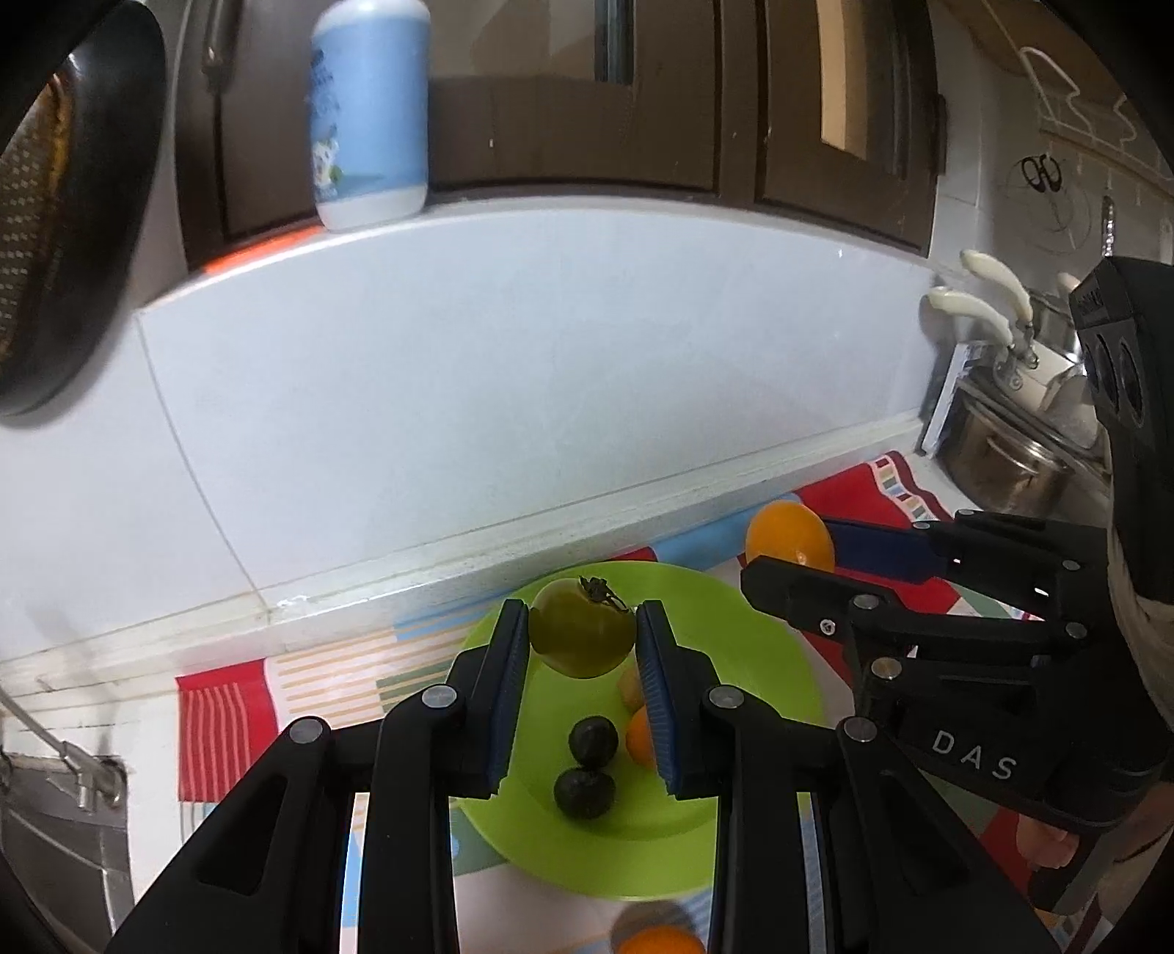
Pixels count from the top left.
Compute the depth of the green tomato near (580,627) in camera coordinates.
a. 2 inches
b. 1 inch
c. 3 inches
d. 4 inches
d.
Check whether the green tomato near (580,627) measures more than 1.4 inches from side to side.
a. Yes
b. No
b.
